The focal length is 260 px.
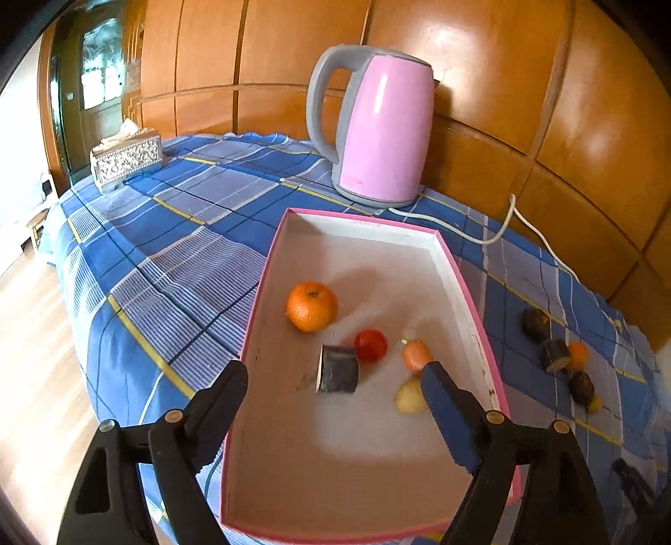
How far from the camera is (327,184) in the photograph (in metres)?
0.411

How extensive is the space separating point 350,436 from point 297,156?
1.738 ft

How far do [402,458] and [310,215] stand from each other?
25.7 centimetres

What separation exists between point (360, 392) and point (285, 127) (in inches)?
25.89

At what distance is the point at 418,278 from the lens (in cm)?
26.9

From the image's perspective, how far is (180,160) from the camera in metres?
0.474

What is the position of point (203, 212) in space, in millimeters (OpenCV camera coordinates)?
(-185, -113, 321)

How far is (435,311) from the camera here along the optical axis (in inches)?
9.47

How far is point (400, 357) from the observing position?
200mm

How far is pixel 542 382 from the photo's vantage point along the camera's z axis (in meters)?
0.203

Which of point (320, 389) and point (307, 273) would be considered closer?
point (320, 389)

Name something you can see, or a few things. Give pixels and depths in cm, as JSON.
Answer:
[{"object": "pale yellow fruit", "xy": [411, 395], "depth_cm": 15.7}, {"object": "small red fruit", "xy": [370, 344], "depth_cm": 18.3}, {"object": "pink kettle", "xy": [383, 125], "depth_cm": 29.0}, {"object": "pink-rimmed box", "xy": [268, 268], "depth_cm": 21.7}, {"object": "small orange-pink fruit", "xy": [415, 356], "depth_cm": 18.3}, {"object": "blue plaid tablecloth", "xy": [168, 234], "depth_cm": 27.8}]

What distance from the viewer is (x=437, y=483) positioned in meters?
0.131

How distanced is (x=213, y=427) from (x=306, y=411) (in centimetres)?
9.9

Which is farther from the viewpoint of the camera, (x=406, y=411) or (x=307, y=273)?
(x=307, y=273)

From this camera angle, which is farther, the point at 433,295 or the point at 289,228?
the point at 289,228

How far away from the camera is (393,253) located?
0.959ft

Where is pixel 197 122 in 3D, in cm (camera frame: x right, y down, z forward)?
(-47.6, -59.6, 66.5)
